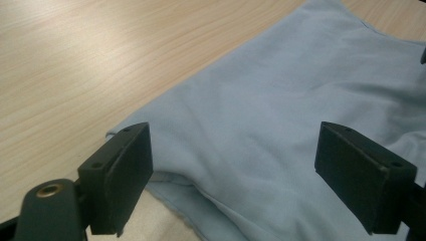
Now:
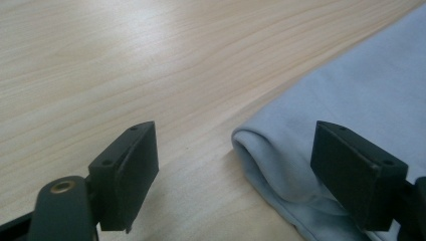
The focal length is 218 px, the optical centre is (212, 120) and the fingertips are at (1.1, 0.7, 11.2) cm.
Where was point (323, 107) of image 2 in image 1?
[183, 106]
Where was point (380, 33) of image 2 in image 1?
[252, 38]
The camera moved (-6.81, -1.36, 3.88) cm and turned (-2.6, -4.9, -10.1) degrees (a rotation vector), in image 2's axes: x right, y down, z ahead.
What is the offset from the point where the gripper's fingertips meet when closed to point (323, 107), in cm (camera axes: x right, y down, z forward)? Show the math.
Match in image 1: (183, 106)
Lens distortion: small
Without the rotation = (183, 106) rotated by (2.6, 4.9, 10.1) degrees = (205, 93)
Shift in x = 205 - 323 = -118 px
Pixels from centre = 205 - 212 = -7 px
Depth = (focal length * move right - pixels from centre * move ahead) / shift = (218 * (-6.81) - (-7) * 3.88) / (-118) = (-1484.58 - (-27.16)) / (-118) = -1457.42 / (-118) = 12.4 cm
Right of the camera = (x - centre x) * depth / focal length = (323 - 212) * 12.4 / 218 = 6.3 cm
Down from the camera = (y - centre y) * depth / focal length = (107 - 120) * 12.4 / 218 = -0.7 cm
From the fingertips = (right, down, depth) - fingertips = (6.3, -0.7, 12.4) - (1.1, 0.7, 11.2) = (5.2, -1.4, 1.2) cm
Is that point where the fingertips would close? no
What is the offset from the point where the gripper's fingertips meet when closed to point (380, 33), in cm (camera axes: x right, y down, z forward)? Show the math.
Match in image 1: (252, 38)
Lens distortion: small
Without the rotation = (252, 38) rotated by (2.6, 4.9, 10.1) degrees = (288, 35)
Shift in x = 288 - 380 = -92 px
Pixels from centre = 288 - 212 = 76 px
Depth = (focal length * move right - pixels from centre * move ahead) / shift = (218 * (-6.81) - 76 * 3.88) / (-92) = (-1484.58 - 294.88) / (-92) = -1779.46 / (-92) = 19.3 cm
Right of the camera ~ 15.1 cm
Down from the camera ~ -7.7 cm
From the fingertips = (right, down, depth) - fingertips = (15.1, -7.7, 19.3) - (1.1, 0.7, 11.2) = (14.0, -8.4, 8.1) cm
Is that point where the fingertips would close? no
